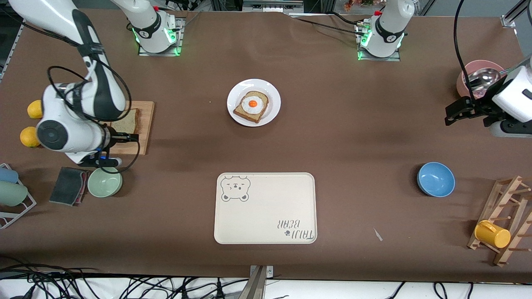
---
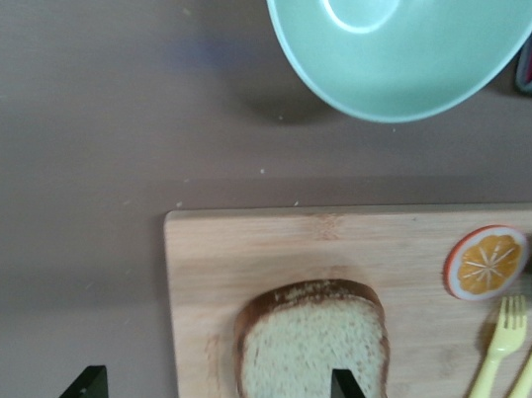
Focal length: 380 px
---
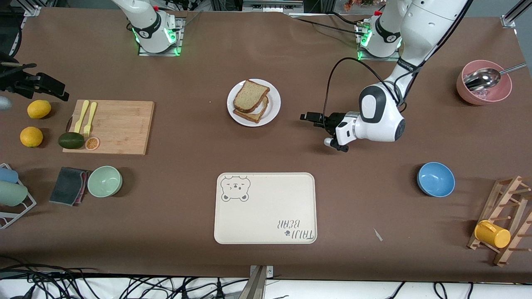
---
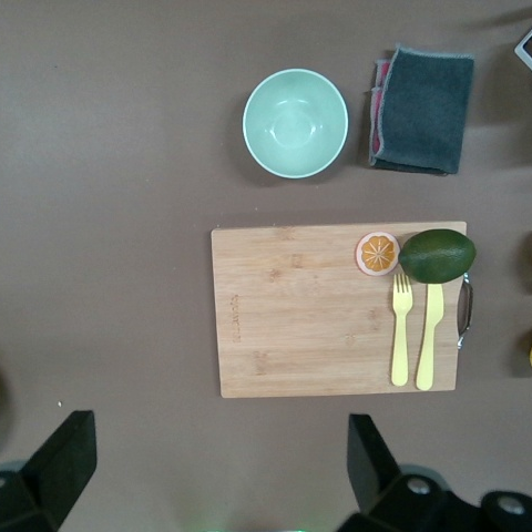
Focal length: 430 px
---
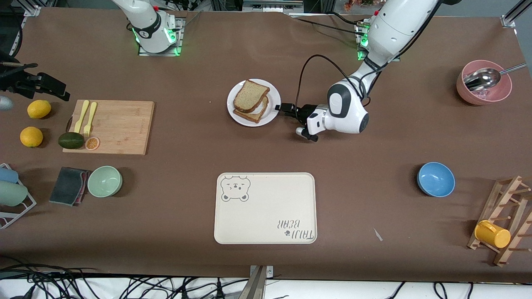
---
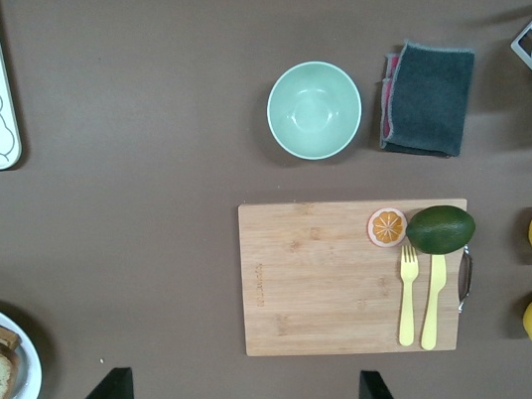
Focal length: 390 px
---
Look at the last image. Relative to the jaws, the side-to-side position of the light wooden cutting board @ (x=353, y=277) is 0.130 m right.
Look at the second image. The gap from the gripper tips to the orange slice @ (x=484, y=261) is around 0.199 m.
